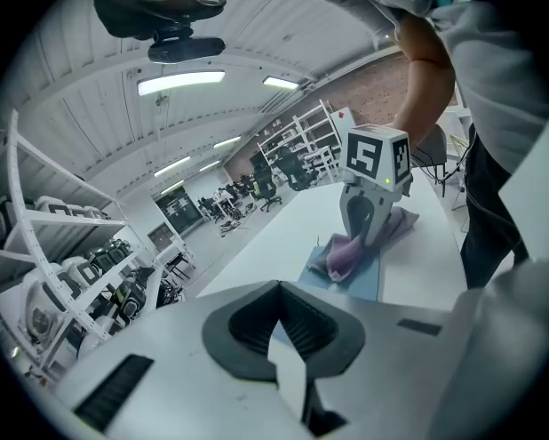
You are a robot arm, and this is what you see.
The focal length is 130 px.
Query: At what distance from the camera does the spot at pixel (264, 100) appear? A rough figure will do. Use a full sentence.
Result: The distance from the camera to the spot at pixel (264, 100) is 3.2 m.
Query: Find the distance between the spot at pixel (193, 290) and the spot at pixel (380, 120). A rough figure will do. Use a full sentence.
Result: The distance separating the spot at pixel (193, 290) and the spot at pixel (380, 120) is roughly 5.9 m.
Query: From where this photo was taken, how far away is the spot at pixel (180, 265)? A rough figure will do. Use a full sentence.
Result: The spot at pixel (180, 265) is at a depth of 3.2 m.
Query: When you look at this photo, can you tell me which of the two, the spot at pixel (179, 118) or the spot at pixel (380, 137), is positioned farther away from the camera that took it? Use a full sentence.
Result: Of the spot at pixel (179, 118) and the spot at pixel (380, 137), the one sitting further away is the spot at pixel (179, 118).
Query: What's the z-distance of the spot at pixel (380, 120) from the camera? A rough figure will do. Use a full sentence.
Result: Measured from the camera, the spot at pixel (380, 120) is 2.6 m away.
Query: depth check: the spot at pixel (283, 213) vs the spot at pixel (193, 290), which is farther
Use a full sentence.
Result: Between the spot at pixel (283, 213) and the spot at pixel (193, 290), the more distant from the lens is the spot at pixel (193, 290).
